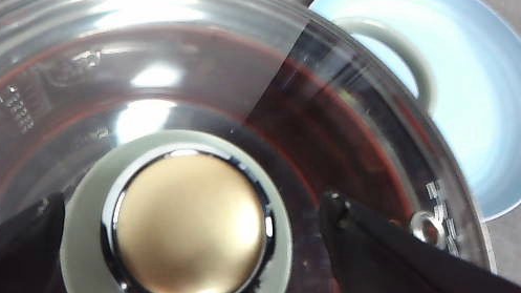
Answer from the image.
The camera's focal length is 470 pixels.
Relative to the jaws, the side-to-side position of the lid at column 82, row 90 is 53 mm to the left.
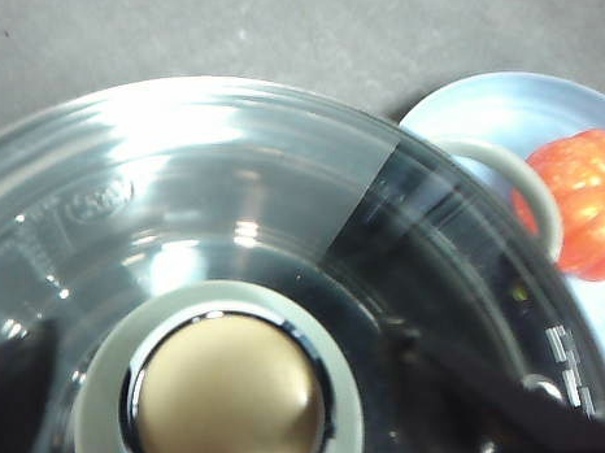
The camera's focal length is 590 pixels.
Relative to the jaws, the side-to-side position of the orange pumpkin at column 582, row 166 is 193 mm to the right.
